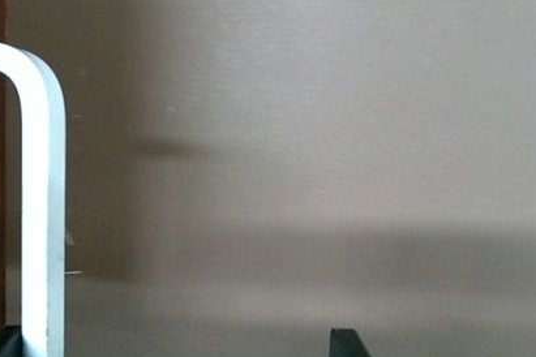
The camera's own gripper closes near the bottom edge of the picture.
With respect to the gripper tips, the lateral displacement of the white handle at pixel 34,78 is 0.036 m to the left.
